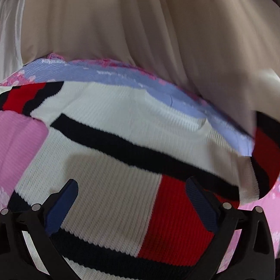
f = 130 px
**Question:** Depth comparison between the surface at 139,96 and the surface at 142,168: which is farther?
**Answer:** surface at 139,96

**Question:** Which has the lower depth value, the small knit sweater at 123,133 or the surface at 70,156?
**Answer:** surface at 70,156

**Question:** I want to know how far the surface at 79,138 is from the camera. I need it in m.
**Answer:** 0.238

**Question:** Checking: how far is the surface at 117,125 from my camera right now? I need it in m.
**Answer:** 0.285

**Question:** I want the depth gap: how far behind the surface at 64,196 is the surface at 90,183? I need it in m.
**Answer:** 0.123

